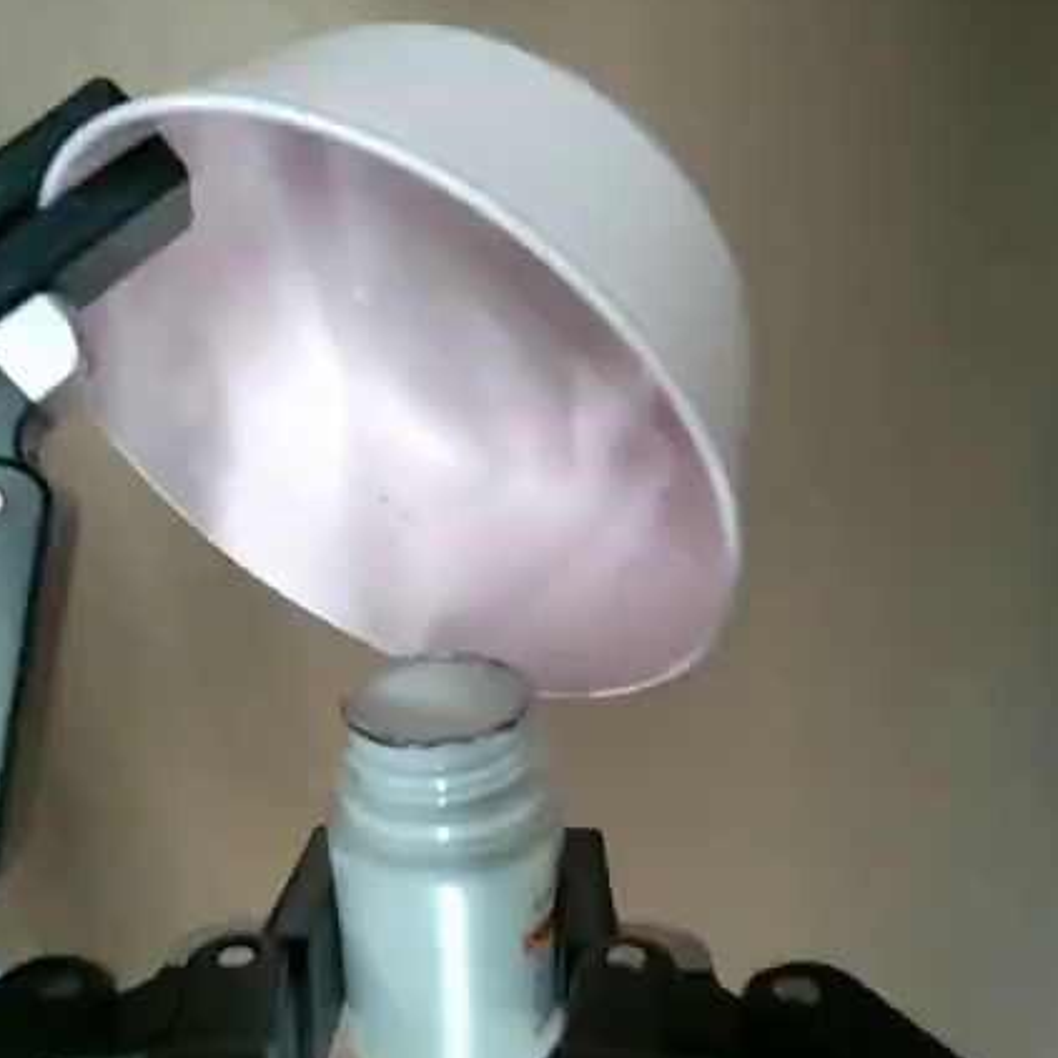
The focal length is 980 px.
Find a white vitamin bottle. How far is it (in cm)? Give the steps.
Location: (445, 821)
Edge pixels: (334, 878), (555, 878)
Apparent size = 555 - 334 = 221 px
True size ≈ 2.9 cm
Depth = focal length · true size / apparent size = 980 · 2.9 / 221 = 12.9 cm
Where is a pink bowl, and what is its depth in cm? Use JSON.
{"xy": [412, 407], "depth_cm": 18.2}
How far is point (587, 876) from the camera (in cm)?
13.3
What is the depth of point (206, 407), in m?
0.174
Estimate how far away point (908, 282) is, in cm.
30.0
